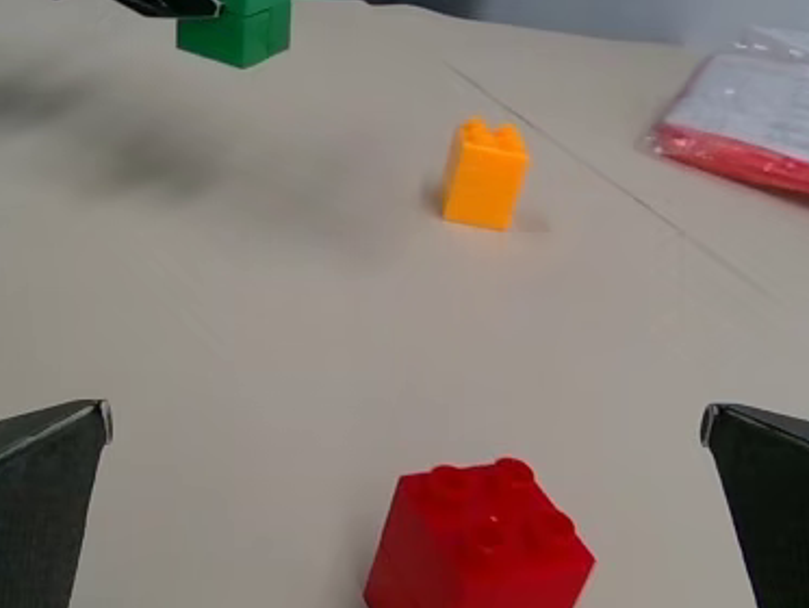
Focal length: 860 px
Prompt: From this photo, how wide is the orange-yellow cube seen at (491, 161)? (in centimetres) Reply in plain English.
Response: 3.5 cm or so.

